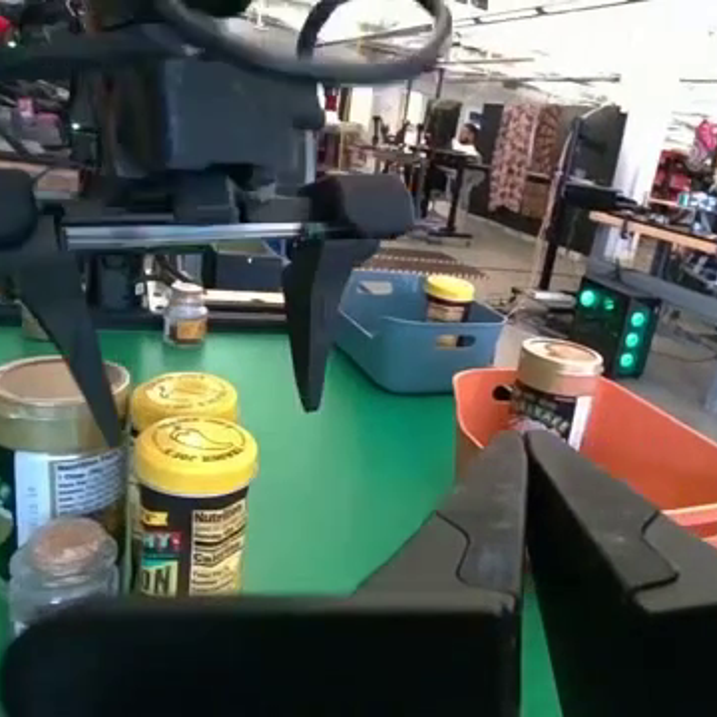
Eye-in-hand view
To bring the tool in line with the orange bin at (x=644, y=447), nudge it right.
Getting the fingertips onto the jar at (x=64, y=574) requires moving 16.9 cm to the left, 12.0 cm down and 11.9 cm forward.
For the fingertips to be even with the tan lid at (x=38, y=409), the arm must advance 16.1 cm.
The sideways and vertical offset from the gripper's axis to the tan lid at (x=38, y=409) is 19.3 cm to the left and 6.5 cm down.
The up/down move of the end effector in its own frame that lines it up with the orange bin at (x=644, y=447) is 18.1 cm down.
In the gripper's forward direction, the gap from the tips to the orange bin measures 34.1 cm.
